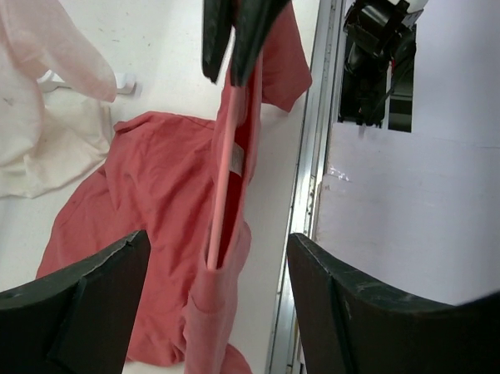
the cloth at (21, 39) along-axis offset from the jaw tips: 0.263 m.
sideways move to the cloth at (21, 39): Left 0.213 m.
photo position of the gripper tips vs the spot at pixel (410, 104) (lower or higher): Lower.
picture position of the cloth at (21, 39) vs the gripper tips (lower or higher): Higher.
